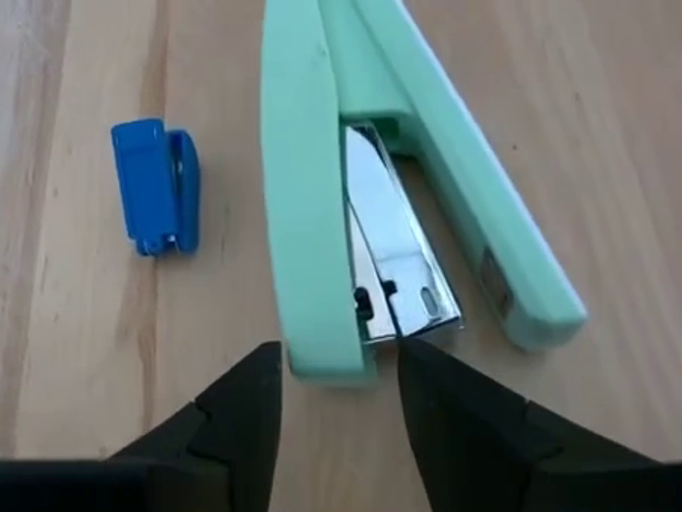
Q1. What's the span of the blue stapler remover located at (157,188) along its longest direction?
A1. Estimated 3.9 cm.

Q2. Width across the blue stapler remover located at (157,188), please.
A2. Close to 2.6 cm.

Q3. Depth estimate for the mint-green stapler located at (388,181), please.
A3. The mint-green stapler located at (388,181) sits about 11.6 cm away.

